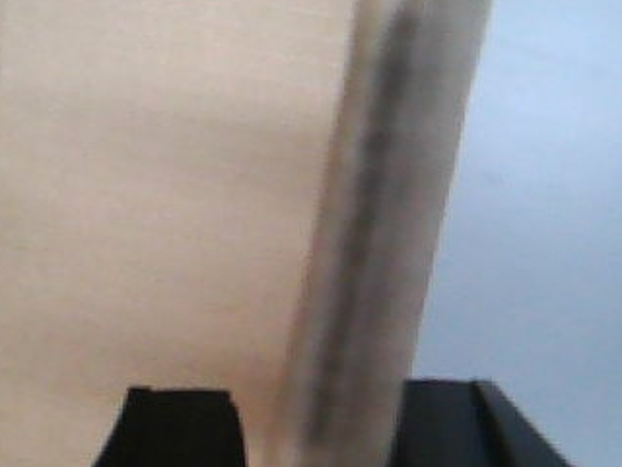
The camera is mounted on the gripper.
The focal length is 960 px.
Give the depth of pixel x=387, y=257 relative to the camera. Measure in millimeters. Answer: The camera is 78 mm from pixel x=387, y=257.
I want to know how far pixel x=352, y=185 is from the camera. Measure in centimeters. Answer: 7.7 cm or so.
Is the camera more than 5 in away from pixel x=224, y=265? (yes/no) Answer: yes
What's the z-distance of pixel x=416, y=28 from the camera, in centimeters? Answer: 7.5 cm, roughly.
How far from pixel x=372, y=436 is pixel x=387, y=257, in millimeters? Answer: Looks like 17 mm.
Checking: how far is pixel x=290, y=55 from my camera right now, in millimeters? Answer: Around 297 mm.
